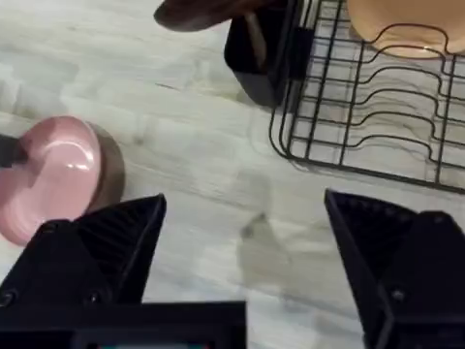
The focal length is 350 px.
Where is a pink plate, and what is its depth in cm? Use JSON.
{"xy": [44, 189], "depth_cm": 48.9}
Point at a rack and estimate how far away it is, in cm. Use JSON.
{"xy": [431, 122], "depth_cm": 43.1}
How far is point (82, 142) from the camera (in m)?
0.489
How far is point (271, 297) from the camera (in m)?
0.425
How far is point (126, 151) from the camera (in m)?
0.481
